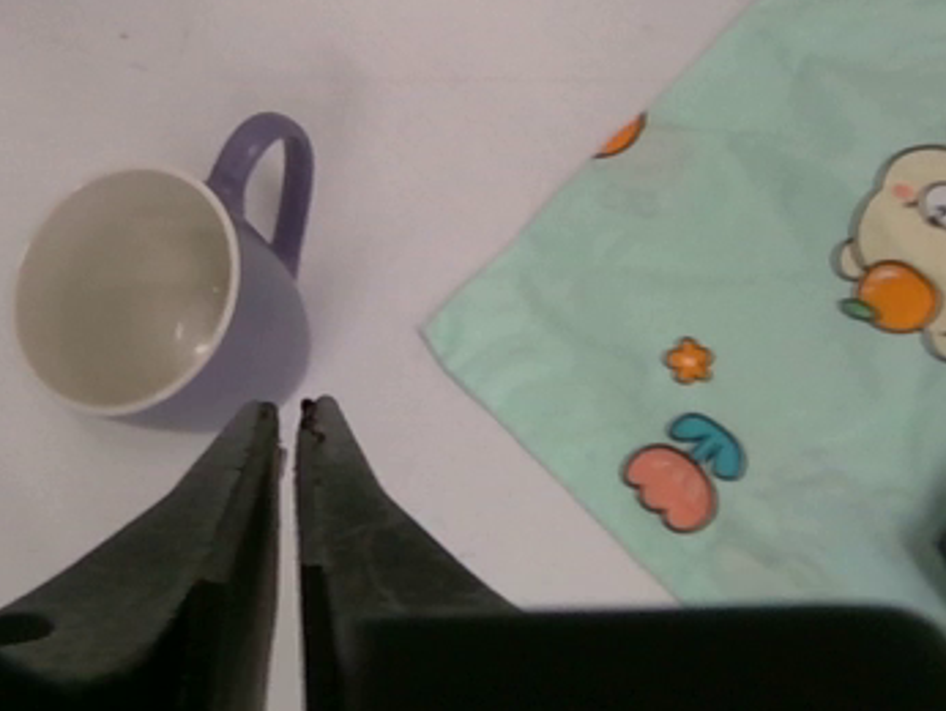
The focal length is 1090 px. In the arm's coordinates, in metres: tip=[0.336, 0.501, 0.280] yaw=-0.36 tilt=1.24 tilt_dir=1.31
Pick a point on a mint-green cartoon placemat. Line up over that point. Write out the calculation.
Mint-green cartoon placemat: pixel (794, 315)
Going straight down, the gripper lands at: (531, 568)
Offset right in the picture ≈ 0.095 m
Offset up in the picture ≈ 0.079 m
Picture right, in the arm's axes = (cos(yaw), sin(yaw)) = (cos(-0.36), sin(-0.36)) = (0.936, -0.352)
Picture up, in the arm's axes = (-sin(yaw), cos(yaw)) = (0.352, 0.936)
Move = offset right × picture right + offset up × picture up = 0.095 × (0.936, -0.352) + 0.079 × (0.352, 0.936) = (0.117, 0.041) m
Target = tip + move = (0.336, 0.501) + (0.117, 0.041) = (0.453, 0.542) m
Distance to move = √(0.117² + 0.041²) = 0.124 m
Lined up before moving (within 0.02 m)? 0.124 ≥ 0.02, so no
